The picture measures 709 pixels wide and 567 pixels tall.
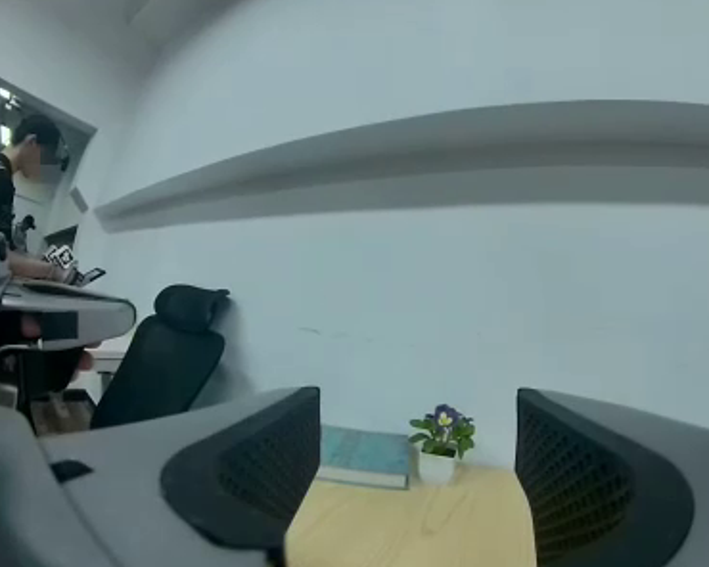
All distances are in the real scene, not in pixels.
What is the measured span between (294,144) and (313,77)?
234 mm

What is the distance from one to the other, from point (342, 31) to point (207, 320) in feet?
3.350

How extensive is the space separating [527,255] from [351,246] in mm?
455

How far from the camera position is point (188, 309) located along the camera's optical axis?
3.187ft

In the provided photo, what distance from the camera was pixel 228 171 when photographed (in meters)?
1.020

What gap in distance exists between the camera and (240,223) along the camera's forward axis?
3.511 ft

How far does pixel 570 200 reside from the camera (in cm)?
50.8

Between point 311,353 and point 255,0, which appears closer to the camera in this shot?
point 311,353

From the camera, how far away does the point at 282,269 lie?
91.9 cm

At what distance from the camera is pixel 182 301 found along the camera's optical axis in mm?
1006

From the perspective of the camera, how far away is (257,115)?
867mm

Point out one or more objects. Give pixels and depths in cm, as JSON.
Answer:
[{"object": "book", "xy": [368, 458], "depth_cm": 53.1}]

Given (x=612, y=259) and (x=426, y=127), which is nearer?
(x=612, y=259)

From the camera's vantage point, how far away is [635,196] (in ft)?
1.401

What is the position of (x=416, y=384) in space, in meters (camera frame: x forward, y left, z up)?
(0.657, -0.139, -0.239)

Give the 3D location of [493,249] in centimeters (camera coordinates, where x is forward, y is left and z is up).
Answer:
(59.3, -30.9, 7.2)

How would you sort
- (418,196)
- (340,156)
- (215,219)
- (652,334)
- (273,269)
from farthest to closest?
1. (215,219)
2. (273,269)
3. (340,156)
4. (418,196)
5. (652,334)

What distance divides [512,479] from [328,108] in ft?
3.220
